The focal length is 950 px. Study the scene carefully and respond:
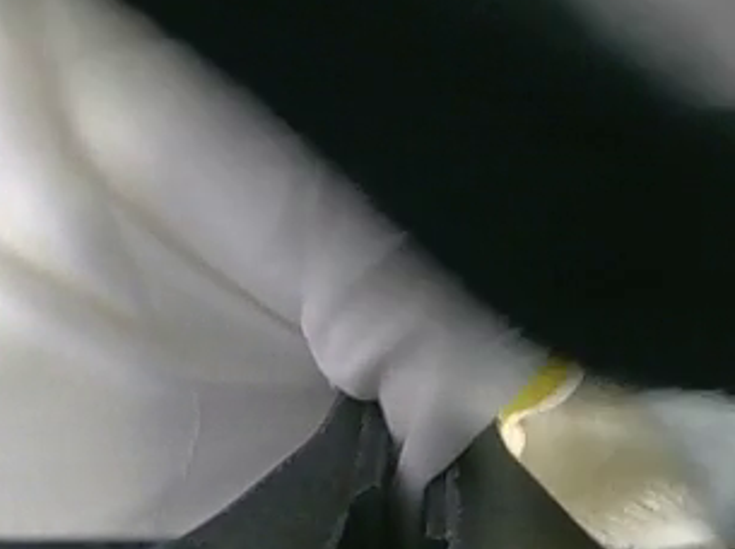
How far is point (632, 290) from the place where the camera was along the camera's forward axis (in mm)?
76

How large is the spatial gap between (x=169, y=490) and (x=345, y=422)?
66 mm

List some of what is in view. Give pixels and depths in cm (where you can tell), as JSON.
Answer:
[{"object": "yellow band", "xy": [538, 391]}, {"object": "white pillow fabric", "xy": [398, 355], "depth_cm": 12.9}]

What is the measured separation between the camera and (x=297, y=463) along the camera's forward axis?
10.1 cm

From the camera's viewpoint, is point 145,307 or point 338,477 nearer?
point 338,477

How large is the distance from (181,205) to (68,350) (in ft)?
0.113

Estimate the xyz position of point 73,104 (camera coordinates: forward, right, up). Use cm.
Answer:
(15.6, -4.7, 2.7)

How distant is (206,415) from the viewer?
16.7 cm

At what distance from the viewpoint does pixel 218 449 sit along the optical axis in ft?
0.549

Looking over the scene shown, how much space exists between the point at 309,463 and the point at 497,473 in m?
0.020

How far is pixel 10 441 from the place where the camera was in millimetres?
171

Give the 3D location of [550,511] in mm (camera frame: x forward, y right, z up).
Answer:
(87, 17, -22)

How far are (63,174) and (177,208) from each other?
0.020m

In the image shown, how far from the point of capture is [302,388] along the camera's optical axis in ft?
0.525

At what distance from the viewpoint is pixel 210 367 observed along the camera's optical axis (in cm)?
16.4

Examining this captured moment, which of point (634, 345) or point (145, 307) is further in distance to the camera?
point (145, 307)

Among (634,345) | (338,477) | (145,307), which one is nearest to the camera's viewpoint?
(634,345)

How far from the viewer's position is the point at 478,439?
10.9 cm
